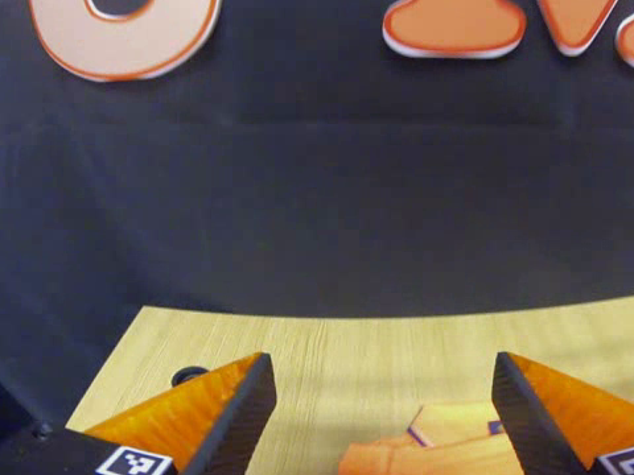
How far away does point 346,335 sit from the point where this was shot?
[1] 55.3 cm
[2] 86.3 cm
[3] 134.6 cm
1
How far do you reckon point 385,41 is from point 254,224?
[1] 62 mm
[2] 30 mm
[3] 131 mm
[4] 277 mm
4
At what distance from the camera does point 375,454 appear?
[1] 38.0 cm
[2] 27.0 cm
1
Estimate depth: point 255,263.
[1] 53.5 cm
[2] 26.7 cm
1
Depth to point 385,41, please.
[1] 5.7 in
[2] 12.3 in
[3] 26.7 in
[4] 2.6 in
2
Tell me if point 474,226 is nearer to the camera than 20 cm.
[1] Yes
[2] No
2
